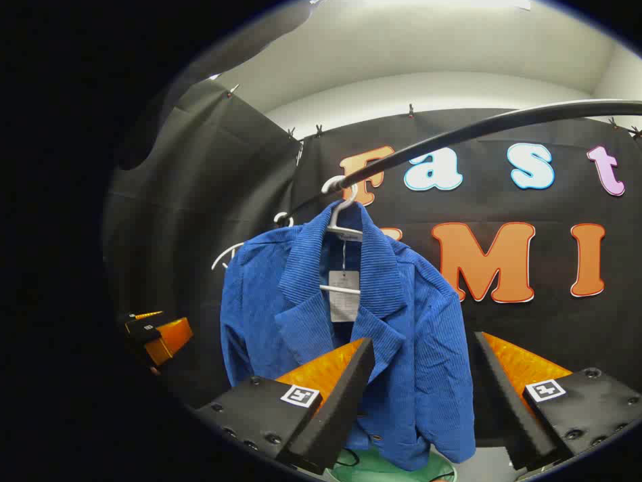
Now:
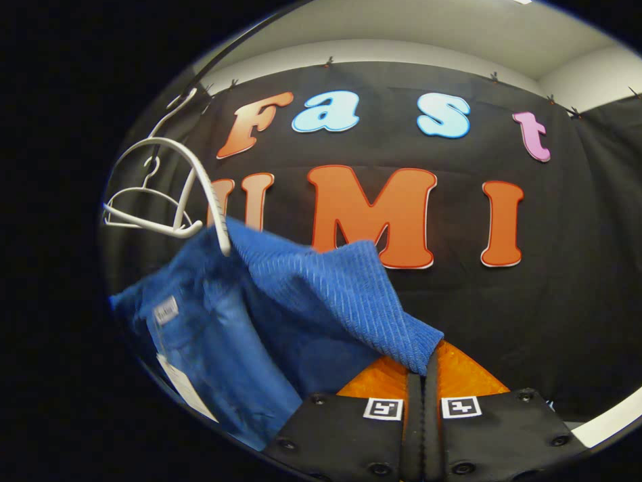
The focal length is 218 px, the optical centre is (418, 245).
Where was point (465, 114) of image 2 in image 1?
[548, 162]
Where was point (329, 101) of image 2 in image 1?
[430, 158]
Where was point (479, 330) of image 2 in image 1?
[566, 348]
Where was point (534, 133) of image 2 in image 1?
[608, 168]
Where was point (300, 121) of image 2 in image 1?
[411, 179]
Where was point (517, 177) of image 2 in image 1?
[598, 215]
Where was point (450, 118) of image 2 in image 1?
[537, 168]
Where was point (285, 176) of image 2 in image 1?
[410, 231]
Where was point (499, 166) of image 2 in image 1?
[583, 208]
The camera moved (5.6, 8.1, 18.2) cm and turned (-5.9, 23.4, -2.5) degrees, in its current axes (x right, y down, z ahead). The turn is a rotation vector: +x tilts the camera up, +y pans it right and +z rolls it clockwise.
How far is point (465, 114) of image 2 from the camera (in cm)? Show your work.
Same point in image 1: (548, 162)
Lens distortion: too large to triangulate
Depth ≈ 62.0 cm
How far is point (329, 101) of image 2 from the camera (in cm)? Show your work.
Same point in image 1: (430, 158)
Lens distortion: too large to triangulate
Depth ≈ 54.8 cm
